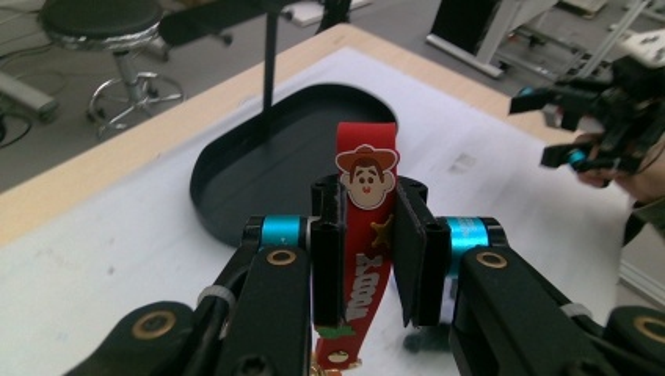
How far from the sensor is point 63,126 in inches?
50.49

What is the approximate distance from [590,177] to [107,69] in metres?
1.84

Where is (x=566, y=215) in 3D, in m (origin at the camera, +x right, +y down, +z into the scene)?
(0.297, 0.035, 0.428)

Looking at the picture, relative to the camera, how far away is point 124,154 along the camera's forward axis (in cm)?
41.6

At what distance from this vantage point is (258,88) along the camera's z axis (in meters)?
0.55

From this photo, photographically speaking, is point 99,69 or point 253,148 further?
point 99,69

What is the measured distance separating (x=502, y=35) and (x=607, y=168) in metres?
1.83

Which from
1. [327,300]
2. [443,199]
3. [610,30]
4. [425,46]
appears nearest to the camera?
[327,300]

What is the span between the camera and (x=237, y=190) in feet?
1.26

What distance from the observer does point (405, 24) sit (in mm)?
2260

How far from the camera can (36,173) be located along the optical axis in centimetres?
113.0

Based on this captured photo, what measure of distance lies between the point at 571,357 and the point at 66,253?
1.280 feet

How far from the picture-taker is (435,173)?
446 millimetres

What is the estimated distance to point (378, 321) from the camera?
0.31m

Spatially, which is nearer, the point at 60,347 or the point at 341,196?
the point at 341,196

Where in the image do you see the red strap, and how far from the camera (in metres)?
[361, 235], 0.094 metres

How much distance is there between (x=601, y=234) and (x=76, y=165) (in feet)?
2.09

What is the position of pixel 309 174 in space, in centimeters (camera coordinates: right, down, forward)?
(-2.8, -1.6, 41.5)
